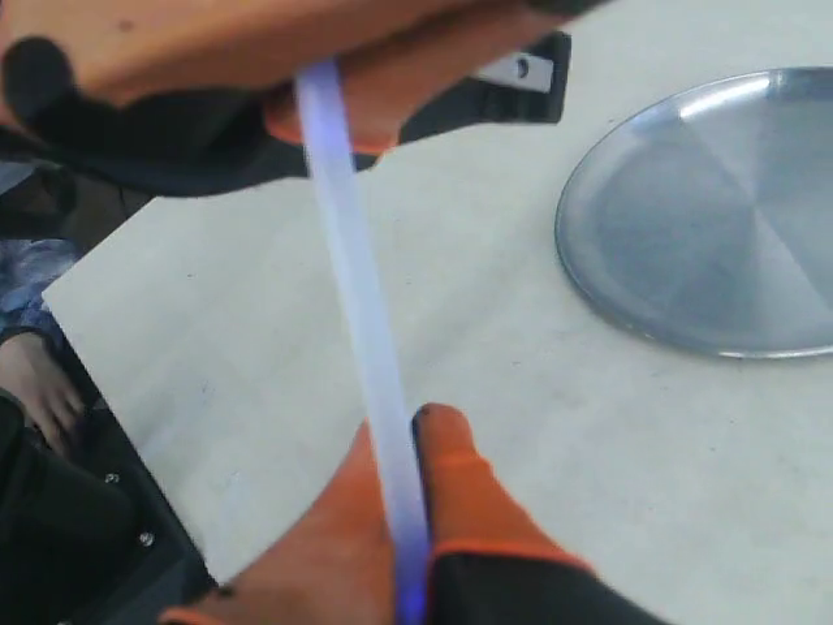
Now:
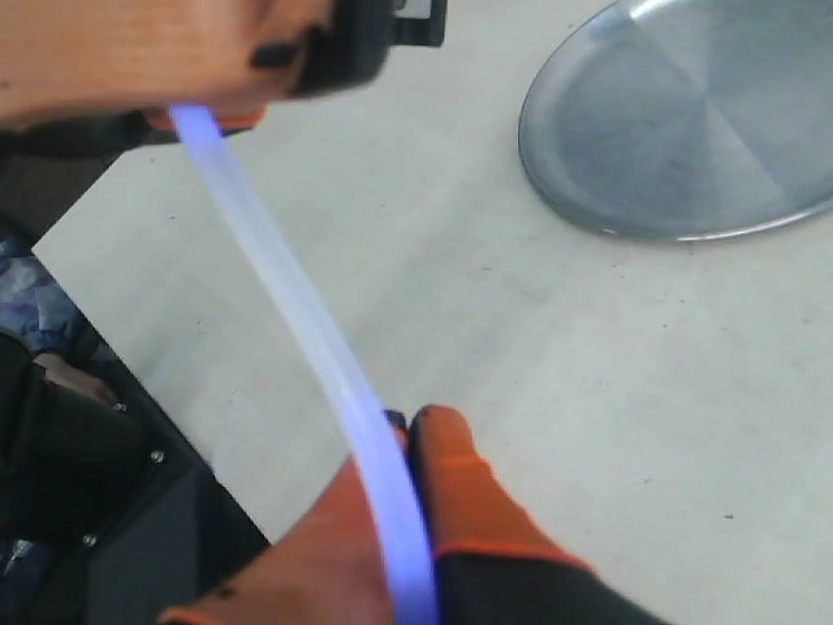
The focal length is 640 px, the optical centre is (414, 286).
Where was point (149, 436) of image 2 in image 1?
[139, 516]
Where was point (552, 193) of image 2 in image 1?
[589, 289]
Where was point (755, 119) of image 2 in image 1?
[808, 232]
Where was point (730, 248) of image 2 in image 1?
[784, 369]
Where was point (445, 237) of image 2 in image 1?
[472, 324]
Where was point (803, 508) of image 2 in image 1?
out of view
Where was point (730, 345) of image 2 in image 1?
[786, 480]
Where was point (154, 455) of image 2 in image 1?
[143, 537]
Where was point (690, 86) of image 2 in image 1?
[738, 192]
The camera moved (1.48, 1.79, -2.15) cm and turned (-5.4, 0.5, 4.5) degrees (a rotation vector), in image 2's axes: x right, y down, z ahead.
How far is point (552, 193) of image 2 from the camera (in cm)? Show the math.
In image 1: (589, 289)
Lens distortion: small
Without the rotation = (589, 289) rotated by (5.4, -0.5, -4.5) degrees = (581, 215)
Disparity in x = 581 - 552 = 29 px
Pixels from centre = 581 - 414 = 167 px
Depth = (focal length * move right - pixels from centre * move ahead) / disparity = (640 * 1.48 - 167 * (-2.15)) / 29 = (947.2 - (-359.05)) / 29 = 1306.25 / 29 = 45.0 cm
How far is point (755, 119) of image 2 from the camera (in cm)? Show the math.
In image 1: (808, 232)
Lens distortion: small
Without the rotation = (808, 232) rotated by (5.4, -0.5, -4.5) degrees = (798, 140)
Disparity in x = 798 - 755 = 43 px
Pixels from centre = 798 - 414 = 384 px
Depth = (focal length * move right - pixels from centre * move ahead) / disparity = (640 * 1.48 - 384 * (-2.15)) / 43 = (947.2 - (-825.6)) / 43 = 1772.8 / 43 = 41.2 cm
